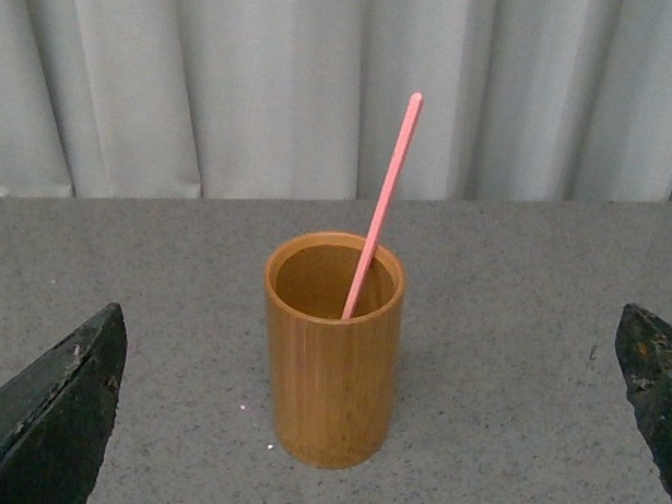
Operator: How much does the wrist need to advance for the fingertips to be even with the holder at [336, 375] (millimeters)? No need to be exact. Leave out the unit.
Robot: 162
